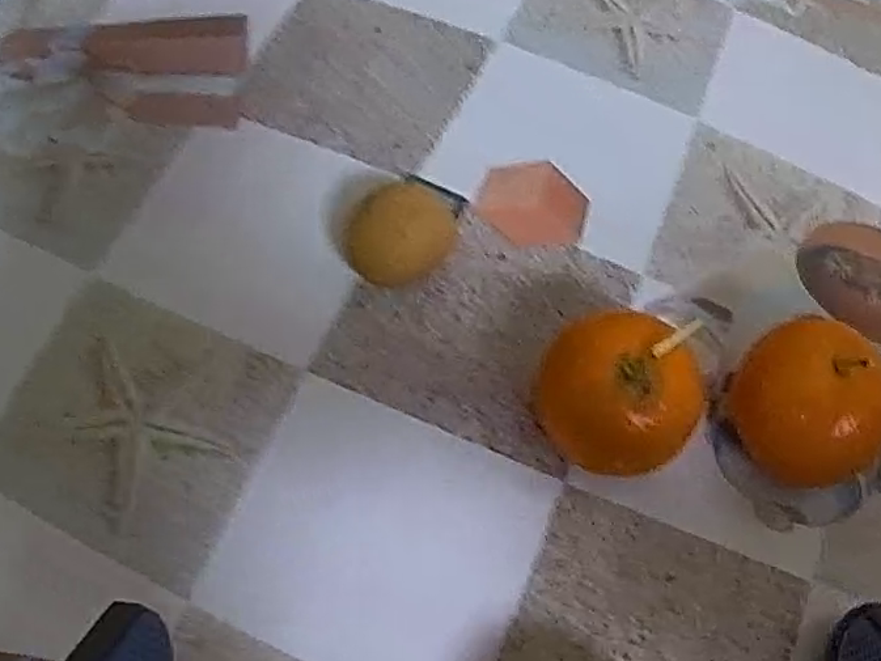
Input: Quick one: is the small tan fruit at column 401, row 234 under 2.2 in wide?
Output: Yes
